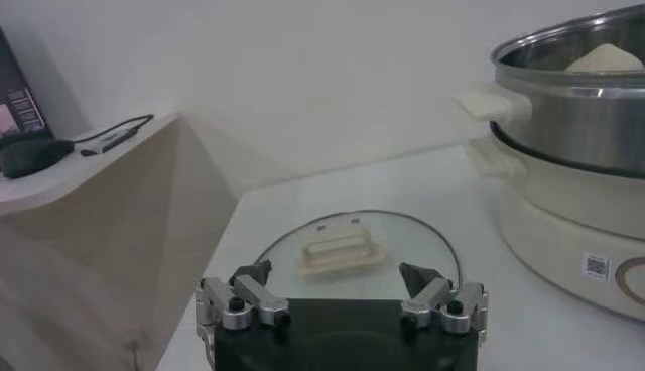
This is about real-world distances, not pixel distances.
How long would a straight line from the spot at pixel <442, 120> to the spot at pixel <11, 253> be? Reply in plain English.
About 1.115 m, straight-line.
Tell me the distance from the viewpoint to the spot at pixel <527, 43>. Reply in plain English.
About 0.375 m from the camera.
What is the depth value of the spot at pixel <573, 258>? Reply in plain English.
Roughly 0.300 m.
Does the camera see the spot at pixel <11, 253> from a shorter distance than the spot at pixel <442, 120>?
No.
Based on this photo, what's the distance between the spot at pixel <586, 306> and the spot at pixel <331, 326>? Reply in plain English.
It's about 0.303 m.
Looking at this photo, is the spot at pixel <586, 306> or the spot at pixel <55, 32> farther from where the picture was taken? Reply in plain English.
The spot at pixel <55, 32> sits farther back.
